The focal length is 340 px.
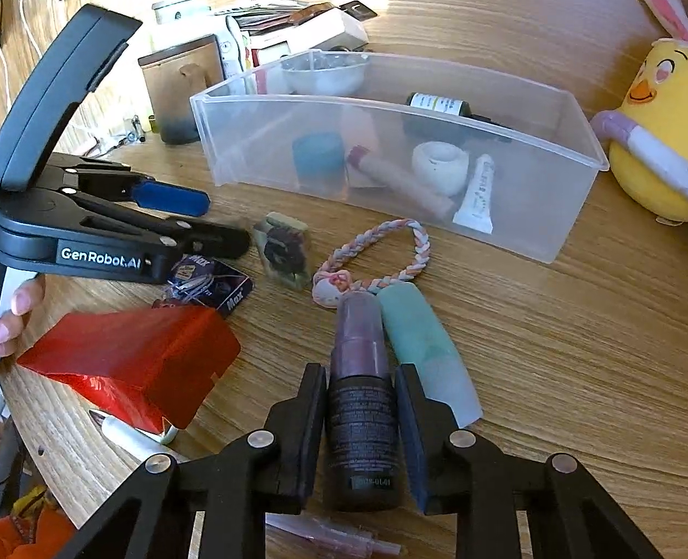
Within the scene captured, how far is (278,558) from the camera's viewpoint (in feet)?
0.287

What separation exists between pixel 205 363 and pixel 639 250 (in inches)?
11.25

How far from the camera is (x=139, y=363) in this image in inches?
4.26

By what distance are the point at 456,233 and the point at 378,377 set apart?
0.118 m

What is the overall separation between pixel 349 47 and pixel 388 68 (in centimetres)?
11.5

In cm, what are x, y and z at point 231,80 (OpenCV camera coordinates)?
(-8.7, -15.2, 21.7)

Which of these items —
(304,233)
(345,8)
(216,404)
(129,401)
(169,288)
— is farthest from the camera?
(345,8)

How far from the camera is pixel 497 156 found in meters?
0.145

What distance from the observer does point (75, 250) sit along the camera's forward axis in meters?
0.095

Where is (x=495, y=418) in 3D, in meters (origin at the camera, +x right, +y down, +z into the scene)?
(0.061, 0.056, 0.119)

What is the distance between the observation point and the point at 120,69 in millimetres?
366

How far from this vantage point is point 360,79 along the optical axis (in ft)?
0.956

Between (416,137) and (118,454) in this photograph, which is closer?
(118,454)

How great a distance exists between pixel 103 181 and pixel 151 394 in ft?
0.450

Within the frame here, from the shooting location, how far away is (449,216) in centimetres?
18.8

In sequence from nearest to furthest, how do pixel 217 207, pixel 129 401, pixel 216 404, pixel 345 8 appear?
pixel 129 401
pixel 216 404
pixel 217 207
pixel 345 8

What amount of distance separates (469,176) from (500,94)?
151 mm

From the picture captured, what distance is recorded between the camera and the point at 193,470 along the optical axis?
6.8cm

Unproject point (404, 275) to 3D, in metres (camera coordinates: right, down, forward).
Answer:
(0.031, -0.002, 0.171)

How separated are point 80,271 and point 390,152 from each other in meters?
0.158

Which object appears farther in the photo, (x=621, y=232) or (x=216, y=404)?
(x=621, y=232)

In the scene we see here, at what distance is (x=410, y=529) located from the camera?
3.67 inches

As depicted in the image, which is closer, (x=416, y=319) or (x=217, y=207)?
(x=416, y=319)
